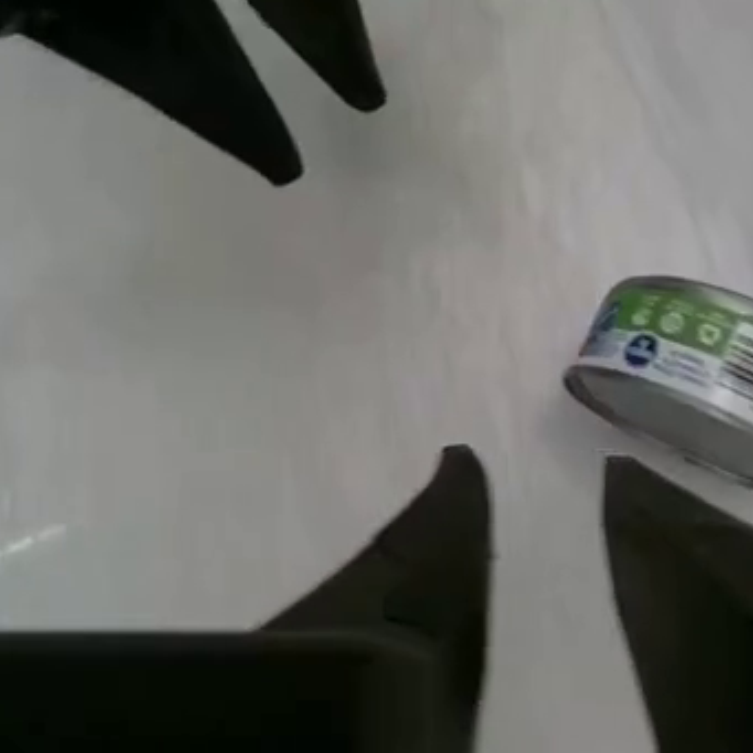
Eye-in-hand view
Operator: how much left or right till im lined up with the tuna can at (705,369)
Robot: 1.8 in to the right
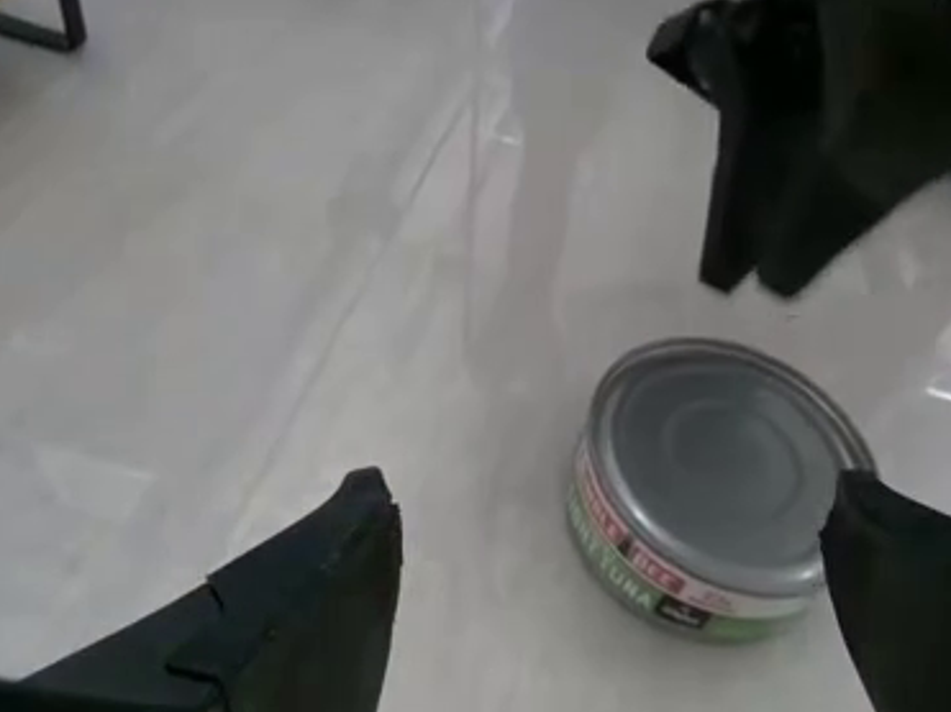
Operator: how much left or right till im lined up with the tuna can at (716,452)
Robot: 1.6 in to the right
